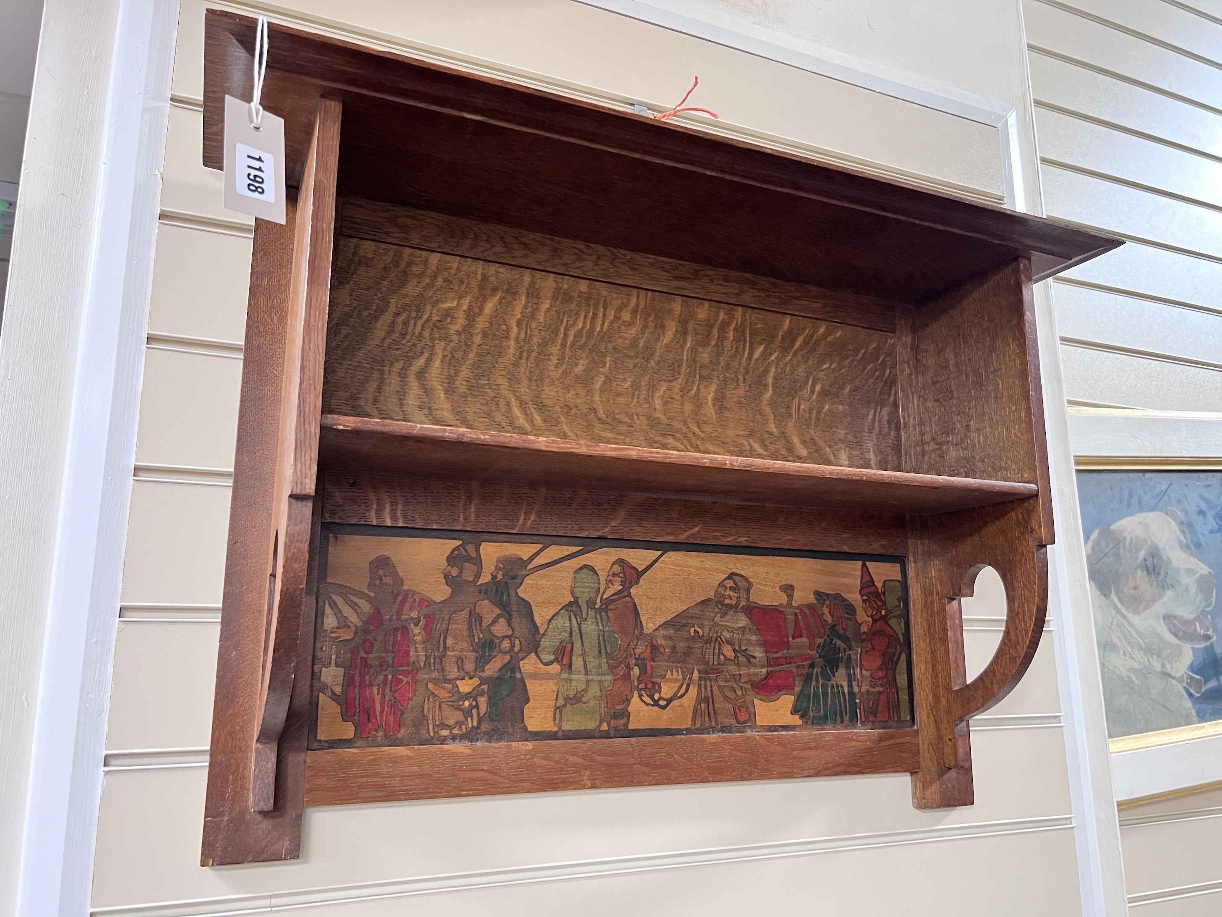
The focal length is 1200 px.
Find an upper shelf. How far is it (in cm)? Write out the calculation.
Position in the image: (620, 175)
Edges: (204, 77), (1108, 248)
Apparent size = sqrt((1108 - 204)^2 + (248 - 77)^2) = 920 px
True size ≈ 75.1 cm
Depth = focal length * true size / apparent size = 1200 * 75.1 / 920 = 98.0 cm
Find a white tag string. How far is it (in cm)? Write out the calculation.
Position in the image: (259, 71)
Edges: (256, 130), (263, 16)
Apparent size = sqrt((263 - 256)^2 + (130 - 16)^2) = 114 px
True size ≈ 7.8 cm
Depth = focal length * true size / apparent size = 1200 * 7.8 / 114 = 82.1 cm
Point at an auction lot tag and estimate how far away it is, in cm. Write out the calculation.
Position in the image: (254, 161)
Edges: (244, 102), (263, 219)
Apparent size = sqrt((263 - 244)^2 + (219 - 102)^2) = 119 px
True size ≈ 8.2 cm
Depth = focal length * true size / apparent size = 1200 * 8.2 / 119 = 82.7 cm
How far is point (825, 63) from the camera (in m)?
1.319
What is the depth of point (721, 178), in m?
0.964
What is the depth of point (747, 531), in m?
1.129
